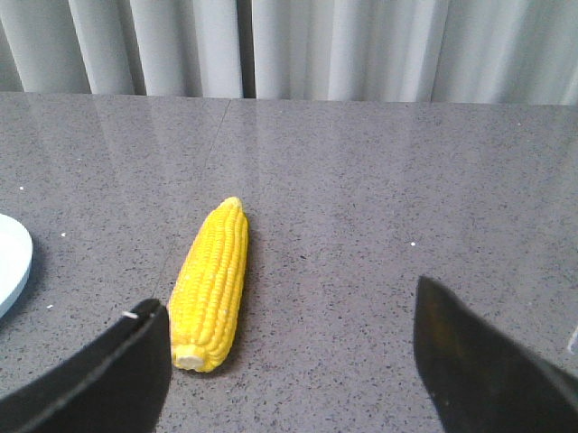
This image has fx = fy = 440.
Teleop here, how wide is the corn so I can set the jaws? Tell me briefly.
Around 1.9 inches, I'd say.

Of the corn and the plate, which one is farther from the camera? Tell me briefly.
The farther one is the plate.

